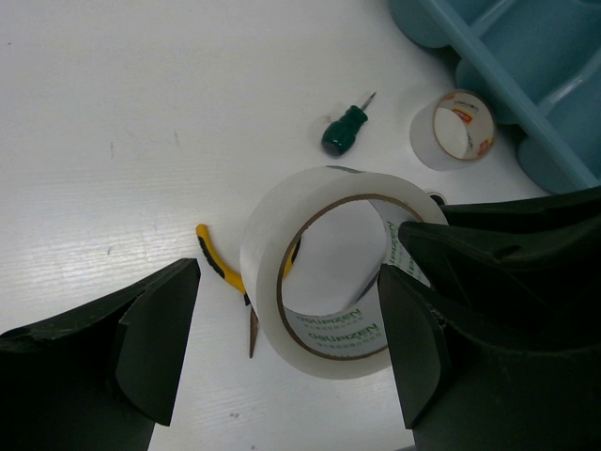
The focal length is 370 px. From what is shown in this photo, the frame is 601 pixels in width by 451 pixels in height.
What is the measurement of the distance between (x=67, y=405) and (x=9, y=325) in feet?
1.196

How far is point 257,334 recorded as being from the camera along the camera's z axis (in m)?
0.394

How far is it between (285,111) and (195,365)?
0.949ft

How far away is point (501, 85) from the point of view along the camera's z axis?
369 millimetres

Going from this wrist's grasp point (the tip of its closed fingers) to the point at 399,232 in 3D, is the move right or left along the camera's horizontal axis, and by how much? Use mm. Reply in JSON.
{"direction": "right", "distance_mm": 54}

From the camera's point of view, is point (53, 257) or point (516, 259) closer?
point (516, 259)

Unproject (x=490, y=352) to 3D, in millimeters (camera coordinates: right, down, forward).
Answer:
(31, 20, 60)

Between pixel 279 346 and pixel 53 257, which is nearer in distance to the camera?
pixel 279 346

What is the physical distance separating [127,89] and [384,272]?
14.03 inches

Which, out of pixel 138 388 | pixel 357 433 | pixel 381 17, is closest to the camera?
pixel 138 388

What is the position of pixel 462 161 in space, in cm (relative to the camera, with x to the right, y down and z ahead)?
(18.0, -7.5, 40.8)

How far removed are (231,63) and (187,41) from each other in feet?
0.166

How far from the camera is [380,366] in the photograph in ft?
0.576

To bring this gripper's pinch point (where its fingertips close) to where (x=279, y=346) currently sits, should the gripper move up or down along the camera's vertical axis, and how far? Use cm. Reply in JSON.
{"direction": "down", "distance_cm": 3.4}

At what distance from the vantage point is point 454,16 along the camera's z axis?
36.0 centimetres

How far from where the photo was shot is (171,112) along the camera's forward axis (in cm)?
38.5

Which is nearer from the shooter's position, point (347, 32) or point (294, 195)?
point (294, 195)

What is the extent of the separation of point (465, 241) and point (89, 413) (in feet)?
0.405

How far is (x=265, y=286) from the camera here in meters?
0.151

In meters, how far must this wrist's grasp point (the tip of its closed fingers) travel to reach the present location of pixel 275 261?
0.005

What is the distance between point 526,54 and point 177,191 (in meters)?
0.463

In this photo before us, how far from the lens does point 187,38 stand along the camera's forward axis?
15.44 inches

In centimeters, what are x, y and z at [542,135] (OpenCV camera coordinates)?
(25.0, -9.6, 37.8)

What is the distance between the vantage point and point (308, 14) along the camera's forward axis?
1.391 ft

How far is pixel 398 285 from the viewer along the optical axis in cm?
11.6

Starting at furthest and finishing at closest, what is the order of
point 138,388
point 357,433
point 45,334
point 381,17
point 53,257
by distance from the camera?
point 381,17
point 357,433
point 53,257
point 138,388
point 45,334

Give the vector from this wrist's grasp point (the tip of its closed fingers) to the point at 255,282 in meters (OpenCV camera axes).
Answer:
(-0.012, 0.005, 0.002)
